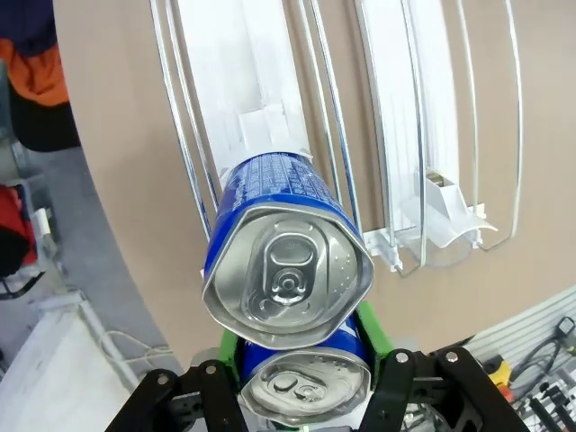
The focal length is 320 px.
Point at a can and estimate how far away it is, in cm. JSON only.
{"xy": [289, 267], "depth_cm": 9.6}
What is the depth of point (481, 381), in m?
0.086
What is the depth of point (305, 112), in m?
0.209
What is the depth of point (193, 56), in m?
0.181
